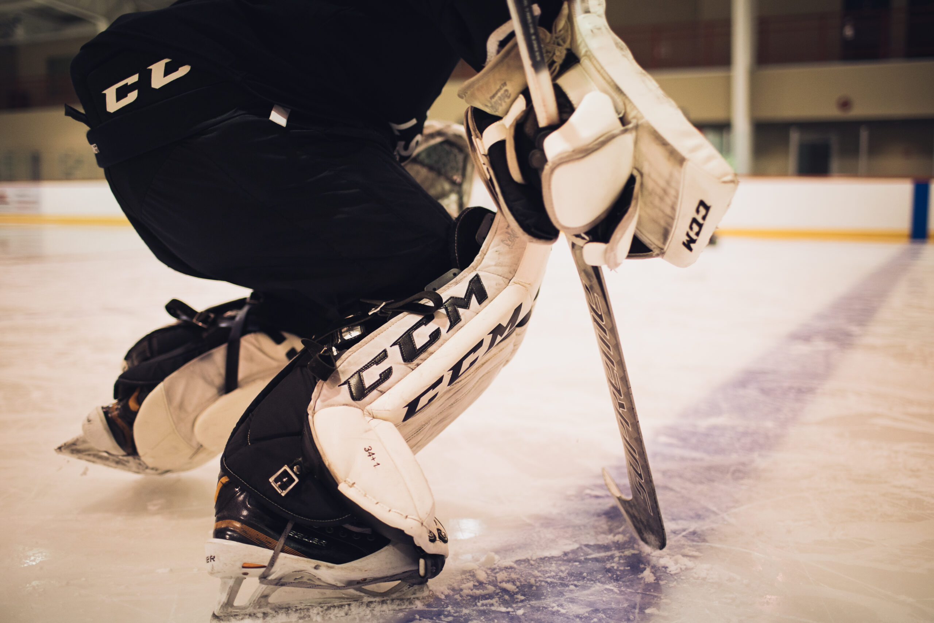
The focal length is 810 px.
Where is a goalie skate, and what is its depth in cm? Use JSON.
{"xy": [105, 457], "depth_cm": 154.1}
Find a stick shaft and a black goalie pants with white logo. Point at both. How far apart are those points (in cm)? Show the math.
Stick shaft: at (621, 408), depth ≈ 127.6 cm
Black goalie pants with white logo: at (289, 215), depth ≈ 123.3 cm
Gap across the image ≈ 59.3 cm
Depth gap = 127.6 − 123.3 = 4.3 cm
Distance = √(gap across the image² + depth gap²) = √(59.3² + 4.3²) = 59.5 cm
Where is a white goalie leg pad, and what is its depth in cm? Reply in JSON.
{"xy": [423, 380], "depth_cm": 118.2}
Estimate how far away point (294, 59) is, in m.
1.26
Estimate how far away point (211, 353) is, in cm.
158.8
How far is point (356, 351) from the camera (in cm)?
118.8
